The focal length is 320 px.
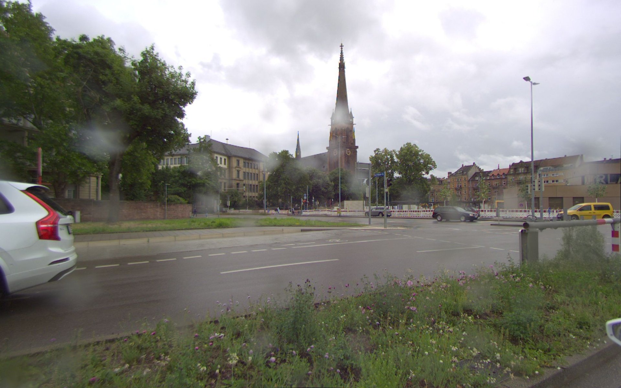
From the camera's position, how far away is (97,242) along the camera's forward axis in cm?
439

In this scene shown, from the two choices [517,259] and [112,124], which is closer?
[517,259]

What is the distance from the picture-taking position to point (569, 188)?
1873 inches

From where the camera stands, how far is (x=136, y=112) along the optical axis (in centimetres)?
1721

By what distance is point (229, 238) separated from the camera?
1466cm

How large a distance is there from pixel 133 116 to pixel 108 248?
15265mm

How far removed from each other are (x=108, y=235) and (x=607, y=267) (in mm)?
8770

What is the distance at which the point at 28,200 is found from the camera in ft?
13.3

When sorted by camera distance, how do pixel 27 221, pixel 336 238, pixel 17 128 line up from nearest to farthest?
pixel 27 221 < pixel 336 238 < pixel 17 128

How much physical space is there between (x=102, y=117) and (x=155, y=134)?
355cm

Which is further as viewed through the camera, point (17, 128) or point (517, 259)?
point (17, 128)

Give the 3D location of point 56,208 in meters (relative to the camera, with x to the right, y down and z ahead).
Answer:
(-3.39, 0.15, 4.21)

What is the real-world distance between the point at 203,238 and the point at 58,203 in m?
10.1

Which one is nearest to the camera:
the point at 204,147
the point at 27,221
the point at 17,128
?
the point at 27,221

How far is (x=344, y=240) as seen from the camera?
11911 millimetres

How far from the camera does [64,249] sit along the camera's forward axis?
4452 millimetres

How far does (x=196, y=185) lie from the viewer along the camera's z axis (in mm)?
62643

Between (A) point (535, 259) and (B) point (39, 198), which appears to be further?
(A) point (535, 259)

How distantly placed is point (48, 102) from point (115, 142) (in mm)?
13995

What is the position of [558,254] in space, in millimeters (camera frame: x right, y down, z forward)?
(4447, 1024, 5774)

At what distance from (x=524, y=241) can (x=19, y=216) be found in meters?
7.84

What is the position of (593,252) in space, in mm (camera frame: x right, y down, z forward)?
(5558, 1065, 6296)

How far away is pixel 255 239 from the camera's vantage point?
12877mm
